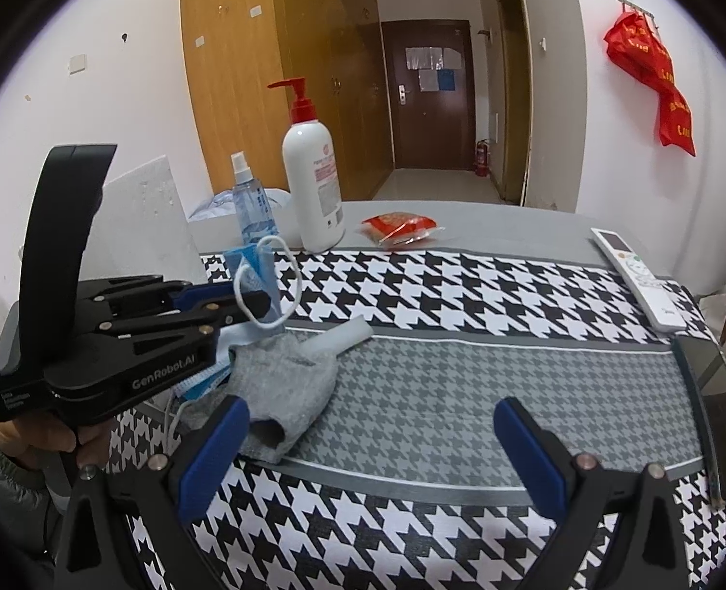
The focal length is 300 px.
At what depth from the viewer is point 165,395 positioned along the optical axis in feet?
0.609

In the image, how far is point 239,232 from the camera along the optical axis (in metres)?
0.428

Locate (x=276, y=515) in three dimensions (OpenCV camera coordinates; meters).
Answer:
(-0.046, 0.113, 0.117)

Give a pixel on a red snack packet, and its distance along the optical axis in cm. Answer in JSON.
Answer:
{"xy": [399, 226], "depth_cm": 30.7}

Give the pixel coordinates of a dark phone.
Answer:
(716, 409)

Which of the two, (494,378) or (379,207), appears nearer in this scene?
(494,378)

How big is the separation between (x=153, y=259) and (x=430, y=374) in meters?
0.267

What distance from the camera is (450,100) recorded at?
2.854 meters

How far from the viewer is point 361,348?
0.680 feet

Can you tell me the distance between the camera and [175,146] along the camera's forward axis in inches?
45.20

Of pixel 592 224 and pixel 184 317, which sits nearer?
pixel 184 317

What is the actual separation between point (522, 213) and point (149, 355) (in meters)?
0.444

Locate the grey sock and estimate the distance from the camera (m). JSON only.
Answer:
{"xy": [283, 375], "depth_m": 0.159}

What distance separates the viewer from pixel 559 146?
1.050 metres

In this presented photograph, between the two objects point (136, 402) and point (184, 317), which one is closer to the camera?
point (136, 402)

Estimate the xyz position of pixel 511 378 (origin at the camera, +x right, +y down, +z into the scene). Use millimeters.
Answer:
(96, 53, 169)

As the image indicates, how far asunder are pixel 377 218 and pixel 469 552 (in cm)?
32.9

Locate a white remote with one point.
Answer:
[634,275]

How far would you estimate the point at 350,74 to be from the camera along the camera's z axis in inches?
71.61

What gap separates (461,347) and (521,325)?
0.056 m

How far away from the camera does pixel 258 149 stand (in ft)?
4.216
